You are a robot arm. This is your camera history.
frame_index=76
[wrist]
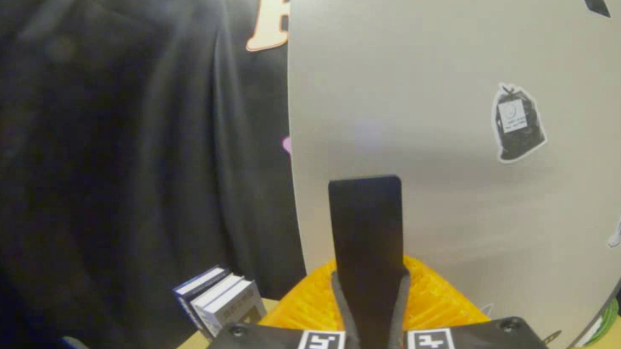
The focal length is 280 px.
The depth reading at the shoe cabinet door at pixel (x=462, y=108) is 16 cm.
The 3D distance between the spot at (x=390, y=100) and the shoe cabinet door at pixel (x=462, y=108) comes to 5 cm.
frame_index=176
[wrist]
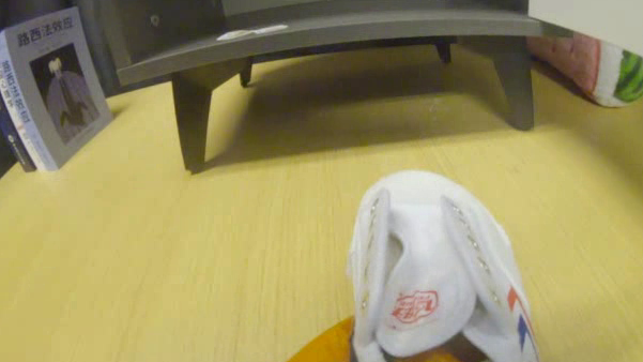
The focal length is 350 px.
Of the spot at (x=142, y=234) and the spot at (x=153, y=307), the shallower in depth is the spot at (x=153, y=307).
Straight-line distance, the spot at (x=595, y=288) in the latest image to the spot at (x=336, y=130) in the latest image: 28 cm.
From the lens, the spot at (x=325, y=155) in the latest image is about 31 cm away.
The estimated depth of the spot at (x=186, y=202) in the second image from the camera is 28 cm.
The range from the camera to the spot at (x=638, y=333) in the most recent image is 11 cm.
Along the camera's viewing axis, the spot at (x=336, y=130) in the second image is 35 cm out.
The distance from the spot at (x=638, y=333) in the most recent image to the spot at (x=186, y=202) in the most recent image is 33 cm.
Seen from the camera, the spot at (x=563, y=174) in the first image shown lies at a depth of 14 cm.
